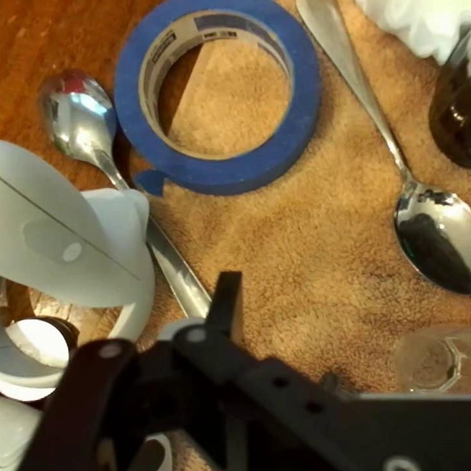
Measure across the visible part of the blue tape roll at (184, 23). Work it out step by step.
Physical size: about 10.7 cm
Edges: (114, 97), (320, 97)
Size in pixels = 320 - 114 = 206 px
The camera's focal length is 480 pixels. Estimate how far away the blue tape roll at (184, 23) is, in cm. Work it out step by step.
Depth = focal length * physical size / size in pixels = 480 * 10.7 / 206 = 24.9 cm
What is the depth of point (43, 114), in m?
0.27
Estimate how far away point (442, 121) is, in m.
0.25
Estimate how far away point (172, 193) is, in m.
0.27
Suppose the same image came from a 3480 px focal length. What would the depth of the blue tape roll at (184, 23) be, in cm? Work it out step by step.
Depth = focal length * physical size / size in pixels = 3480 * 10.7 / 206 = 180.8 cm
